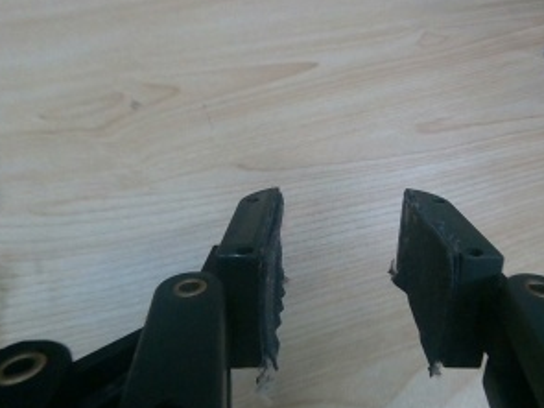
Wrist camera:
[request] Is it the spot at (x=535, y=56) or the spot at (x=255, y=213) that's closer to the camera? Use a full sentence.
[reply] The spot at (x=535, y=56) and the spot at (x=255, y=213) differ in depth, and the closer of them is the spot at (x=255, y=213).
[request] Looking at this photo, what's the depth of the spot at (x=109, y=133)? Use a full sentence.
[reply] Seen from the camera, the spot at (x=109, y=133) lies at a depth of 184 mm.
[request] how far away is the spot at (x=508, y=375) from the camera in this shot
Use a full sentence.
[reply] In camera coordinates, the spot at (x=508, y=375) has a depth of 66 mm.
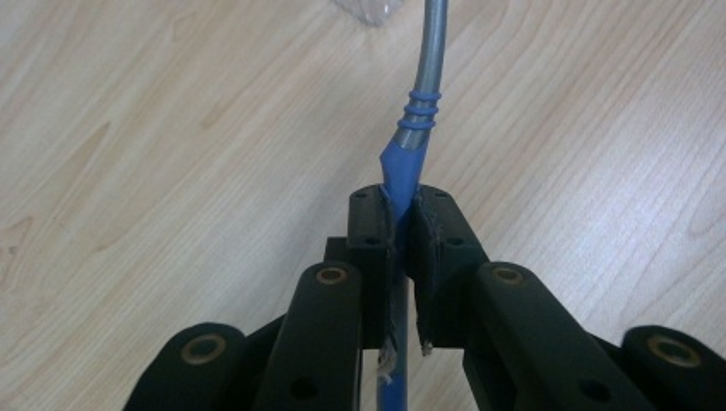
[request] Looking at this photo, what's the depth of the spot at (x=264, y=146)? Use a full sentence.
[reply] Seen from the camera, the spot at (x=264, y=146) lies at a depth of 201 mm.
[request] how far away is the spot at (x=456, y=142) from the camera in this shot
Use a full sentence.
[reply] In camera coordinates, the spot at (x=456, y=142) has a depth of 185 mm.
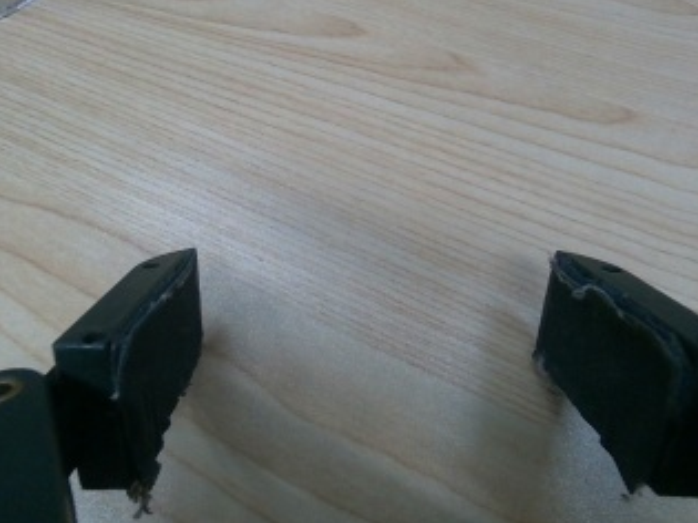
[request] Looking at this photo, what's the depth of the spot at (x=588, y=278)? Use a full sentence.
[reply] Seen from the camera, the spot at (x=588, y=278) lies at a depth of 79 mm.
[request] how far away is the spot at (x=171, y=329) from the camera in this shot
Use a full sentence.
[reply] In camera coordinates, the spot at (x=171, y=329) has a depth of 74 mm.
